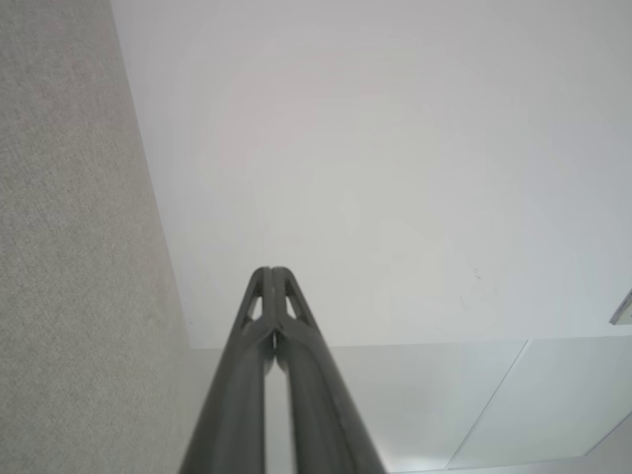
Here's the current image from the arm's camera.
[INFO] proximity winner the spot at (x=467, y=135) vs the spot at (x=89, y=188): The spot at (x=89, y=188).
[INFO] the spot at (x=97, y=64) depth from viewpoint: 25 cm.
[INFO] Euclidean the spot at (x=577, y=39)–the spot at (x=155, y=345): 70 cm.
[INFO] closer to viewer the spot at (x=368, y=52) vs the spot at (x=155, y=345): The spot at (x=155, y=345).
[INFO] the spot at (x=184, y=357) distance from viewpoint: 50 cm.
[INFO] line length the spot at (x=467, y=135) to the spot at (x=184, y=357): 57 cm.
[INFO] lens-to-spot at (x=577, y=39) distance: 48 cm.
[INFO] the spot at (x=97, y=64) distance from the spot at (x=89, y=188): 11 cm.
